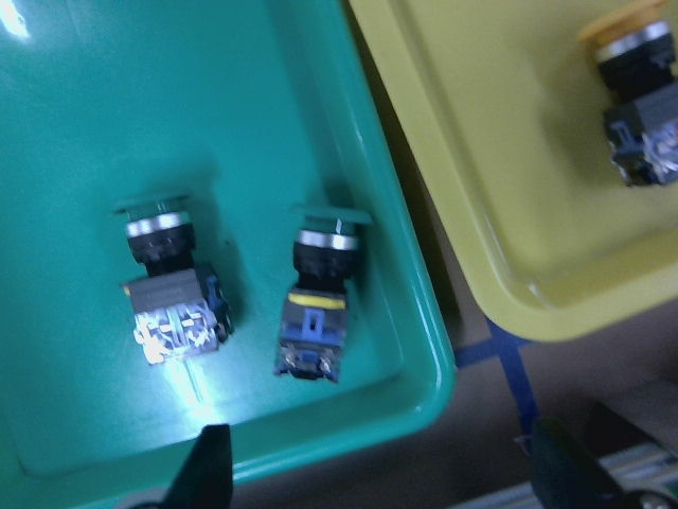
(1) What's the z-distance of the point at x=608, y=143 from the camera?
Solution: About 9.2 inches
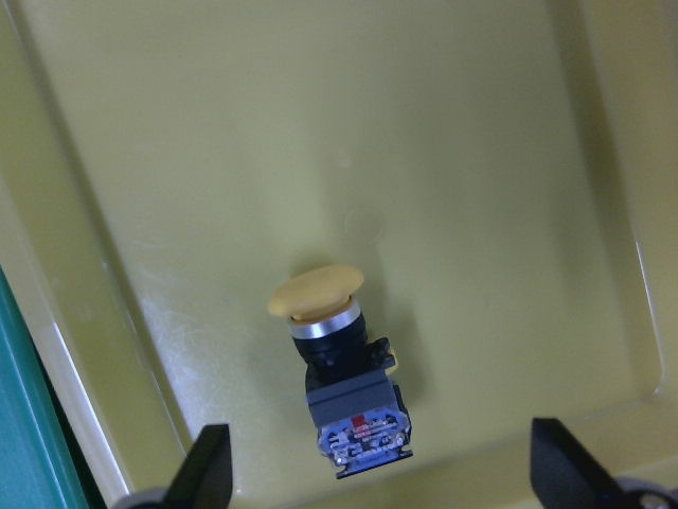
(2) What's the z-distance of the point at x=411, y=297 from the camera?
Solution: About 8.4 inches
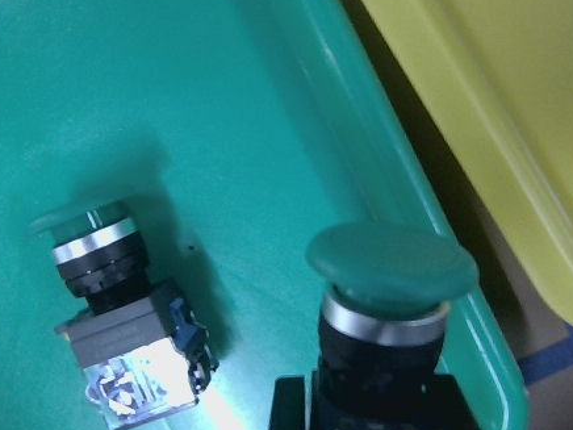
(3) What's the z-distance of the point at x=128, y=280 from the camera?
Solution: About 8.1 inches
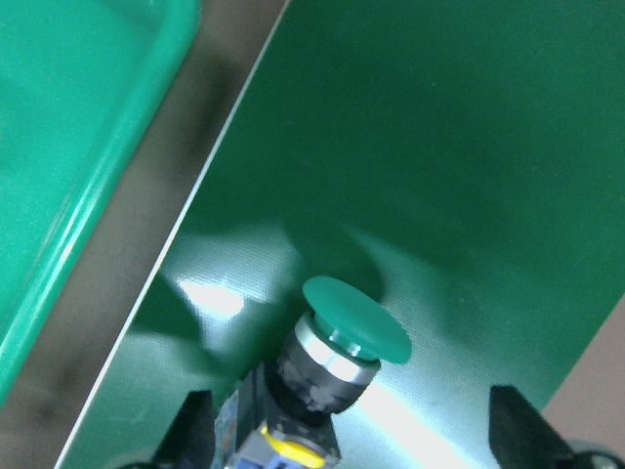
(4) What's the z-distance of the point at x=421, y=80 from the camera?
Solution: About 5.6 inches
